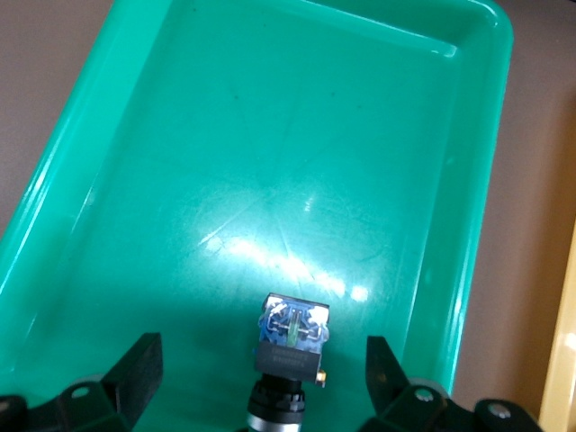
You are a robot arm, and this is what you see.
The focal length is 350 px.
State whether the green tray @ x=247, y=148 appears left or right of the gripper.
left
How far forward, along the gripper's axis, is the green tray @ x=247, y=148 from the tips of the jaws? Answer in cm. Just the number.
7.7
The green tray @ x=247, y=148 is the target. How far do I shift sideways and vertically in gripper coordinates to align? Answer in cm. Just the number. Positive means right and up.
(-1.7, 9.7)
